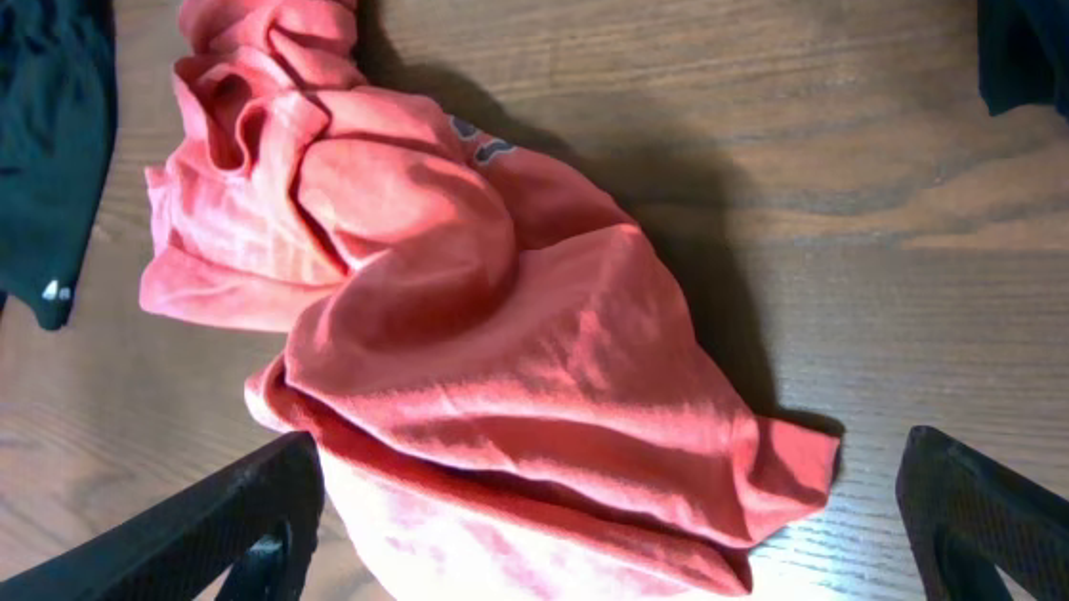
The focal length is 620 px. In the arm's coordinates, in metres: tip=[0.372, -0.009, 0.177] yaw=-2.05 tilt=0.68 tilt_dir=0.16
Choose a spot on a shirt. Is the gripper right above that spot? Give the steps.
Shirt: at (440, 334)
Spot straight below the gripper: (798, 376)
Offset right in the picture ≈ -0.125 m
Offset up in the picture ≈ 0.017 m
Picture right, in the arm's axes = (cos(yaw), sin(yaw)) = (cos(-2.05), sin(-2.05)) = (-0.461, -0.887)
Picture up, in the arm's axes = (-sin(yaw), cos(yaw)) = (0.887, -0.461)
Move = offset right × picture right + offset up × picture up = -0.125 × (-0.461, -0.887) + 0.017 × (0.887, -0.461) = (0.073, 0.103) m
Target = tip + move = (0.372, -0.009) + (0.073, 0.103) = (0.445, 0.094) m
Distance to move = √(0.073² + 0.103²) = 0.126 m
Lined up (within 0.02 m)? 0.126 ≥ 0.02, so no
